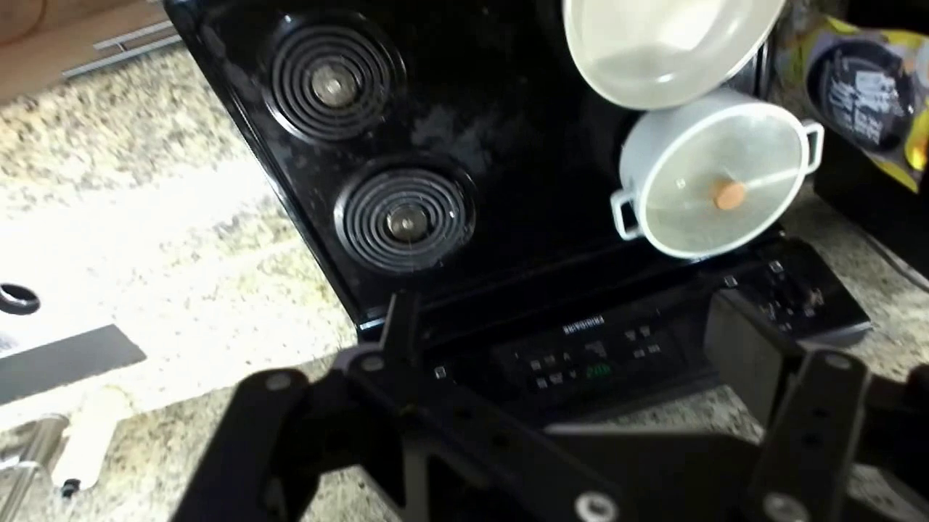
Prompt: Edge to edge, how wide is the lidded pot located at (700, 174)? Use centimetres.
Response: 25.9 cm.

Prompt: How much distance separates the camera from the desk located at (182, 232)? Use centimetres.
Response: 84.8 cm.

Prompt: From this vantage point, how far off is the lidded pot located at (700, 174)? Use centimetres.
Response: 74.8 cm.

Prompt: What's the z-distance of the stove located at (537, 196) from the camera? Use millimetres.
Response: 848 mm.

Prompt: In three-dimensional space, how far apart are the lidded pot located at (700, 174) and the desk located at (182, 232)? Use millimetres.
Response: 791 mm.

